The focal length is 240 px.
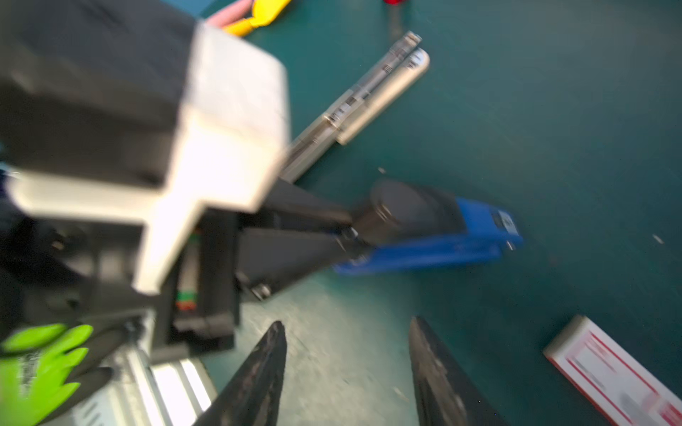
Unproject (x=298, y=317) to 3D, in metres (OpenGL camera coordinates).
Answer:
(-0.043, -0.111, -0.232)

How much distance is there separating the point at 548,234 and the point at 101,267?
296 mm

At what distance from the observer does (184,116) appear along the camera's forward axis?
4.1 centimetres

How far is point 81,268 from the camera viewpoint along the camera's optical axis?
0.093 metres

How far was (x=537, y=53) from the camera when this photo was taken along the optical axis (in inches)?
10.64

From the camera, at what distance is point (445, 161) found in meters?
0.252

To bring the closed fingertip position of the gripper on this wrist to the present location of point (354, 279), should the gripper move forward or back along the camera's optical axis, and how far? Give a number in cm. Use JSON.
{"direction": "forward", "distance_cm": 13.8}

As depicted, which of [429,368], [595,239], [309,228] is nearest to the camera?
[429,368]

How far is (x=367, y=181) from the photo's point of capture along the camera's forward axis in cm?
26.5

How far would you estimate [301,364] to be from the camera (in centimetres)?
21.7

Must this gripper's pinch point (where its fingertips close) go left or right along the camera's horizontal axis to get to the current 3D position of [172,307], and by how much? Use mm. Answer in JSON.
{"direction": "left", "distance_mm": 60}

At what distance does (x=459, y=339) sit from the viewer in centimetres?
19.6

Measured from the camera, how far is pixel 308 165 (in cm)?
27.6

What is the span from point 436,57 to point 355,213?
27.1cm

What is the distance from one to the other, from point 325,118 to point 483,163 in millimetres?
173

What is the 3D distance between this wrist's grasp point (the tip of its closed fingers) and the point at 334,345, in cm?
14.4

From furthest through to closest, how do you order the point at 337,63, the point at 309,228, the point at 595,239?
1. the point at 337,63
2. the point at 595,239
3. the point at 309,228

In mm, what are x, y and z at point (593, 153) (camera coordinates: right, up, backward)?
(231, 36, -221)

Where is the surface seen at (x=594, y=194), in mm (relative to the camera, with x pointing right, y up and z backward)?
(220, 1, -209)

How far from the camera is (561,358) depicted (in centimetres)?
17.0

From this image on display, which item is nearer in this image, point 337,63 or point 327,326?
point 327,326

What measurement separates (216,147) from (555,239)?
0.264 meters

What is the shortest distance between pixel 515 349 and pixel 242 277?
214mm

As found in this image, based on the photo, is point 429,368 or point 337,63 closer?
point 429,368

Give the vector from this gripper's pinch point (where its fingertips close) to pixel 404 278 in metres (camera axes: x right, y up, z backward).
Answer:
(0.058, -0.021, -0.128)

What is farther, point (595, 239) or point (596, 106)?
point (596, 106)
